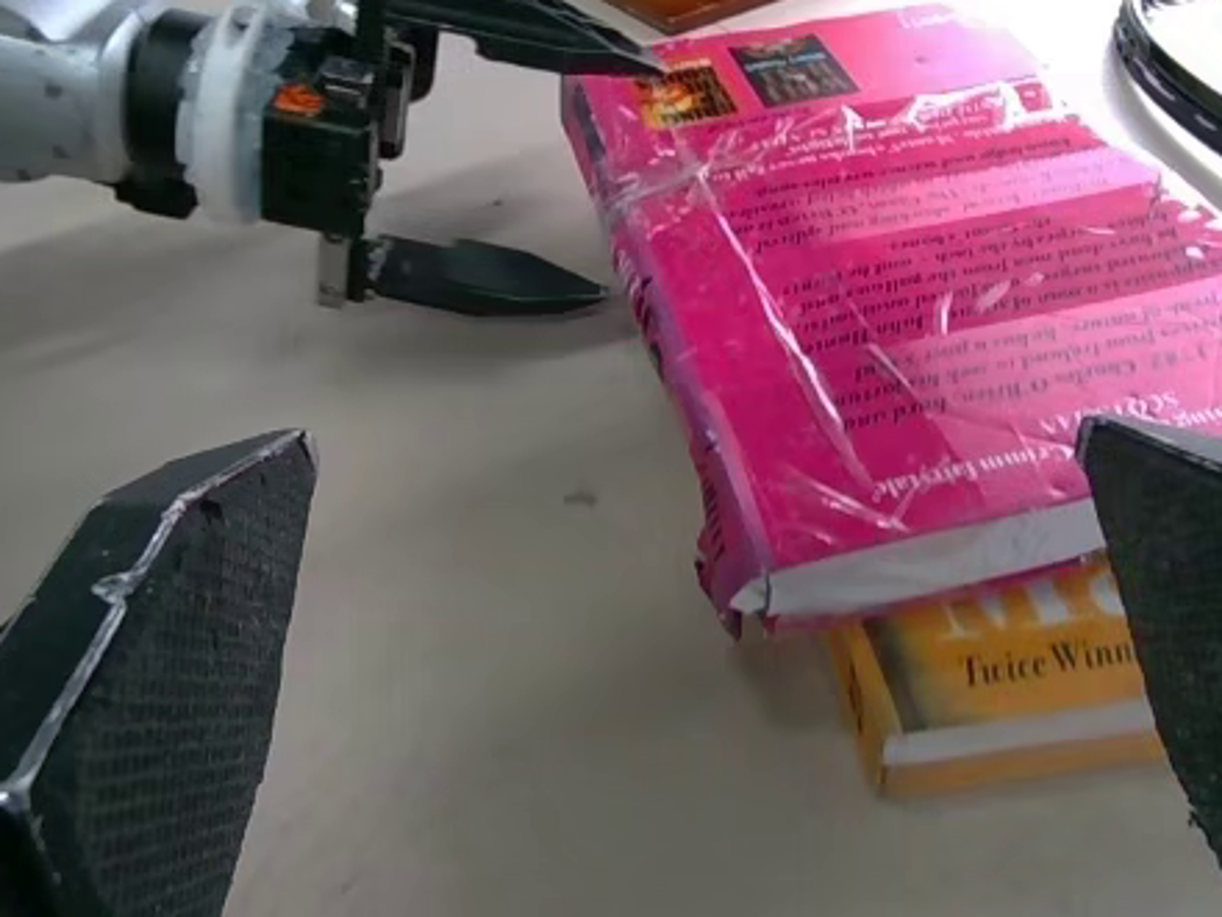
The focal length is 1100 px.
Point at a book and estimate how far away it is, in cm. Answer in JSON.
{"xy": [1001, 684], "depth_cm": 22.8}
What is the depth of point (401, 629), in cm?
25.7
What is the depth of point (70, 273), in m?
0.364
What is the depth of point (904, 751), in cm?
22.4
